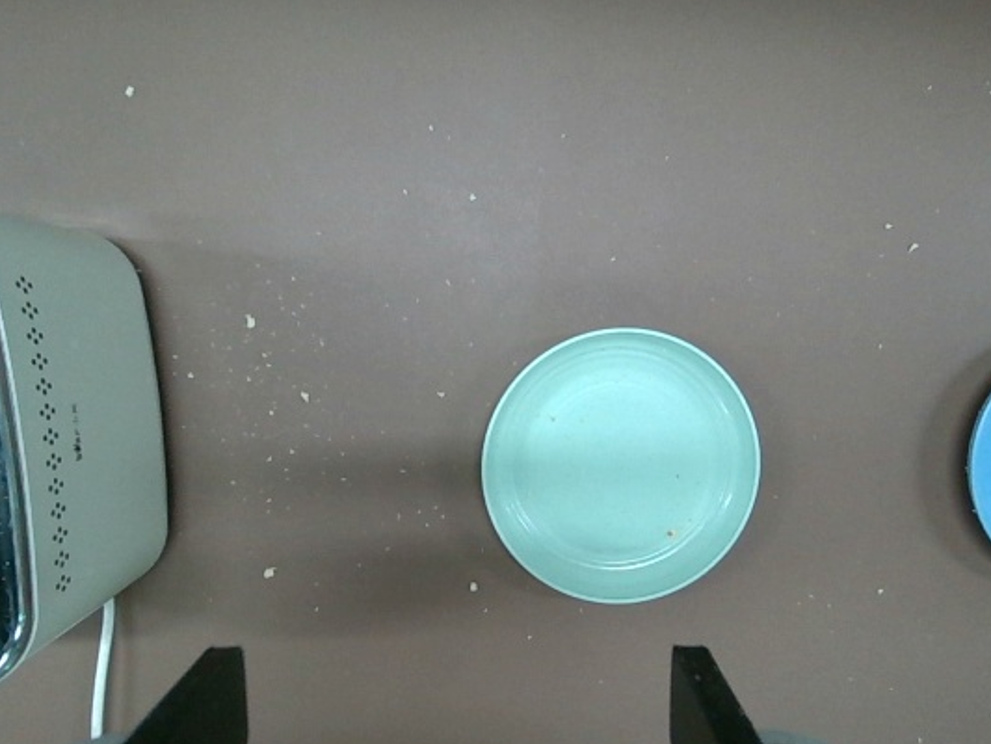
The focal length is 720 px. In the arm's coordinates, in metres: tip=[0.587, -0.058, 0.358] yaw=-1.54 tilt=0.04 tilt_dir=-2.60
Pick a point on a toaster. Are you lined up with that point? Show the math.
Toaster: at (38, 449)
Spot straight below the gripper: (482, 414)
Error right in the image ≈ -0.223 m
Error up in the image ≈ 0.012 m (as if seen from straight overhead; perspective puts the point's pixel below the landing spot)
Image right, in the arm's axes = (cos(yaw), sin(yaw)) = (cos(-1.54), sin(-1.54)) = (0.031, -1.000)
Image up, in the arm's axes = (-sin(yaw), cos(yaw)) = (1.000, 0.031)
Move = error right × image right + error up × image up = -0.223 × (0.031, -1.000) + 0.012 × (1.000, 0.031) = (0.005, 0.223) m
New position = tip + move = (0.587, -0.058) + (0.005, 0.223) = (0.592, 0.165) m
Distance to move = √(0.005² + 0.223²) = 0.223 m
Lined up (within 0.02 m)? 0.223 ≥ 0.02, so no
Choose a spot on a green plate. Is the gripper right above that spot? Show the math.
Green plate: at (621, 464)
Spot straight below the gripper: (482, 414)
Error right in the image ≈ 0.101 m
Error up in the image ≈ -0.038 m
Image right, in the arm's axes = (cos(yaw), sin(yaw)) = (cos(-1.54), sin(-1.54)) = (0.031, -1.000)
Image up, in the arm's axes = (-sin(yaw), cos(yaw)) = (1.000, 0.031)
Move = error right × image right + error up × image up = 0.101 × (0.031, -1.000) + (-0.038) × (1.000, 0.031) = (-0.035, -0.102) m
New position = tip + move = (0.587, -0.058) + (-0.035, -0.102) = (0.552, -0.160) m
Distance to move = √((-0.035)² + (-0.102)²) = 0.108 m
Lined up (within 0.02 m)? 0.108 ≥ 0.02, so no
